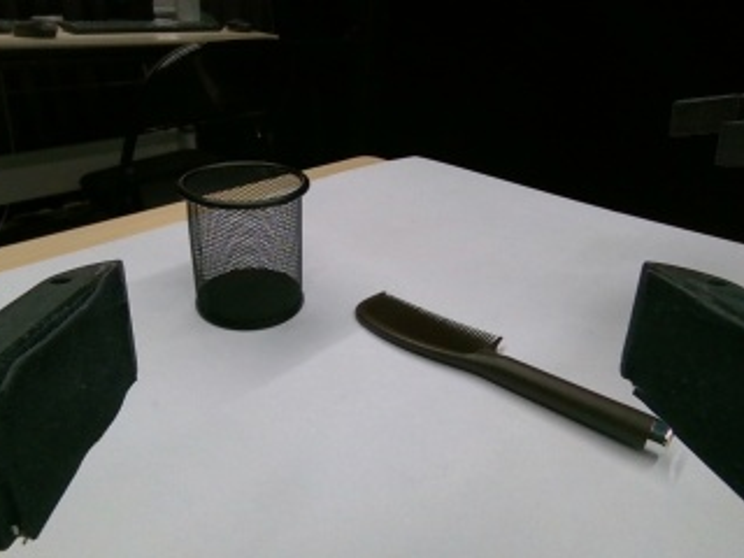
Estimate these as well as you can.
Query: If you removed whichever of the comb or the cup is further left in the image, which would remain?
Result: the comb
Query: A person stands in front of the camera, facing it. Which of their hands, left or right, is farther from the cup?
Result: left
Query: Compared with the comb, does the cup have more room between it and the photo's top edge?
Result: no
